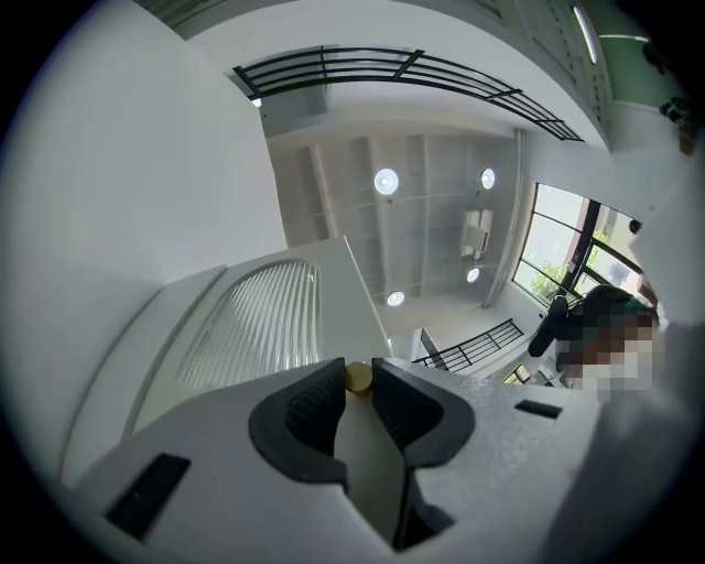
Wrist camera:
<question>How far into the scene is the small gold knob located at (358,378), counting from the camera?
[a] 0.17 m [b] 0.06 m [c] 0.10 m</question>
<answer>c</answer>
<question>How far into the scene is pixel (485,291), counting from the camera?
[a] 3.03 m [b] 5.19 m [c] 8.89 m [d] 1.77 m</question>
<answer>b</answer>
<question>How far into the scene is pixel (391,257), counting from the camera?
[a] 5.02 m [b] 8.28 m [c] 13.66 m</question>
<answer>a</answer>
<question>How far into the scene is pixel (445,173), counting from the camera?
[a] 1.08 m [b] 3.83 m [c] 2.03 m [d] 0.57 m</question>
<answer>b</answer>
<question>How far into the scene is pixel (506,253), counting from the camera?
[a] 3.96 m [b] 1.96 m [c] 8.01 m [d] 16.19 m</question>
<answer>a</answer>
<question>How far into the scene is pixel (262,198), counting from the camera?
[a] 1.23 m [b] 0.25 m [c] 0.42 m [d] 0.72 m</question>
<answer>a</answer>
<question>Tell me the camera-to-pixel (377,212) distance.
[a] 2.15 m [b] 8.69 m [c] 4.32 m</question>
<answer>c</answer>
